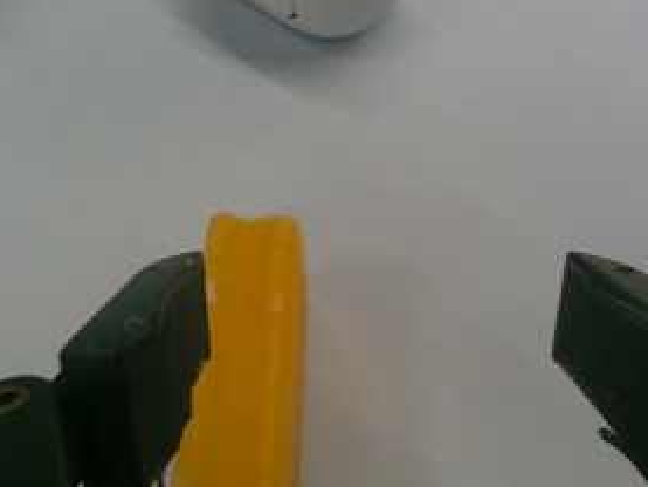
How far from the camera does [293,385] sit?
143mm

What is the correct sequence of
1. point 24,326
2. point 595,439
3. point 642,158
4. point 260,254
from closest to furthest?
point 260,254 < point 595,439 < point 24,326 < point 642,158

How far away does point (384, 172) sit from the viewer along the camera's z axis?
24.5cm

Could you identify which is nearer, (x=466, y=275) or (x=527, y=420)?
(x=527, y=420)

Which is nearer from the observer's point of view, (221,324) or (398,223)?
(221,324)

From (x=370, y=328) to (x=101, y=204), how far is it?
0.139 metres

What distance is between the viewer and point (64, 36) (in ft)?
0.962

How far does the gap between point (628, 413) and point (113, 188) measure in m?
0.231

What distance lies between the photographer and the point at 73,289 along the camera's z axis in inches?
8.81

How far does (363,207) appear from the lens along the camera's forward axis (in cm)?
23.6

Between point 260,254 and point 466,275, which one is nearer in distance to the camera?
point 260,254

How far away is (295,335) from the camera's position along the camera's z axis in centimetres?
15.3

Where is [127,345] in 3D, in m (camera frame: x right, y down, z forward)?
(-0.026, 0.014, 0.068)

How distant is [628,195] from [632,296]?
0.189m

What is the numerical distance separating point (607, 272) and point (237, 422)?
0.097 m

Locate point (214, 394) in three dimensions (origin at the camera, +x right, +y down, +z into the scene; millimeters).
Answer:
(-30, 41, 137)

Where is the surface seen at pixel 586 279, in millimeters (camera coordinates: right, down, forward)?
(45, 6, 85)

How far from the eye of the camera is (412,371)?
202 millimetres

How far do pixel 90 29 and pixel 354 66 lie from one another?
154 mm

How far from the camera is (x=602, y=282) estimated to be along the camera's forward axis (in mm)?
82

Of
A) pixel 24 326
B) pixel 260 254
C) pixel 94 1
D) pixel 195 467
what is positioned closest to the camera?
pixel 195 467

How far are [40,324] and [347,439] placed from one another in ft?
0.450

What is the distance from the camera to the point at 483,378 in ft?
0.655
